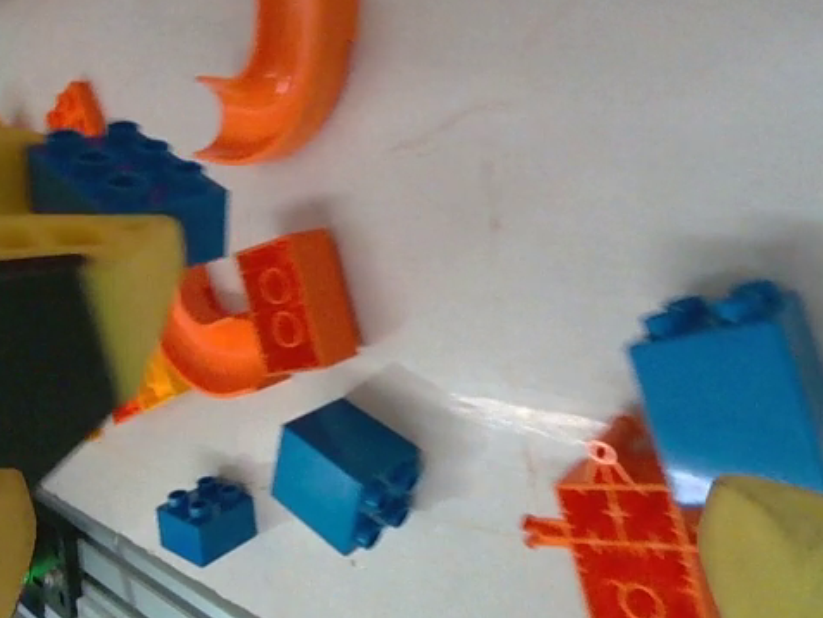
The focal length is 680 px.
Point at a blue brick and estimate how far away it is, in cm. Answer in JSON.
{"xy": [121, 171], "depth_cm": 16.3}
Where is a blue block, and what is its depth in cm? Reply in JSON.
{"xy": [730, 373], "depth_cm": 14.0}
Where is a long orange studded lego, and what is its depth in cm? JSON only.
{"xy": [630, 539], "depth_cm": 16.9}
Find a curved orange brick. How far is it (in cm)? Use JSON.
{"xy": [278, 102], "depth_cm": 24.2}
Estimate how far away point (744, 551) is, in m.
0.085
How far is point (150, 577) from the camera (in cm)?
38.3
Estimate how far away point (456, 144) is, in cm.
21.0
